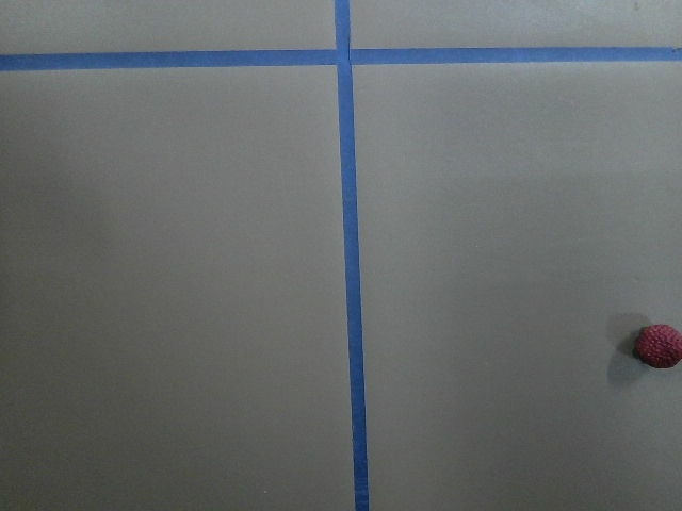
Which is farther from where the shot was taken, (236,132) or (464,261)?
(464,261)

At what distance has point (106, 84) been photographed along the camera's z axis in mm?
313

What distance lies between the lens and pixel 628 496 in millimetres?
369

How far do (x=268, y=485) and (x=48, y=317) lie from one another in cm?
18.5

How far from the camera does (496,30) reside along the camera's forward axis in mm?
332

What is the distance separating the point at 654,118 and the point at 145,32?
1.144ft

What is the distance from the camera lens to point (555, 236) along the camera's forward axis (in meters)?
0.348

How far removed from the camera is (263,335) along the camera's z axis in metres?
0.335

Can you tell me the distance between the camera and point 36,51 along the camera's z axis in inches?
12.12

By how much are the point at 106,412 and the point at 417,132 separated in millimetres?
280

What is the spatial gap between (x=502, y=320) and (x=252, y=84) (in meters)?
0.234

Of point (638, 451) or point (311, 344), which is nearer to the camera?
point (311, 344)

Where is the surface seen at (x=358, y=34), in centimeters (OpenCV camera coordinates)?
(1.1, -14.7, 32.4)

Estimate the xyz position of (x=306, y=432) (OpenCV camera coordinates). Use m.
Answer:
(-0.024, 0.121, 0.343)

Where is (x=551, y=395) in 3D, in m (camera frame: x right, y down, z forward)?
(0.151, 0.099, 0.357)

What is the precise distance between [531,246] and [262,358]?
0.661 ft

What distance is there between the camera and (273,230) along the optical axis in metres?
0.330

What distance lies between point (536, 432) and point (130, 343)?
0.954 ft

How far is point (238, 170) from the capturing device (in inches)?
12.78

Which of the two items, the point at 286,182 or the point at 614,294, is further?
the point at 614,294

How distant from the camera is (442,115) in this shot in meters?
0.334
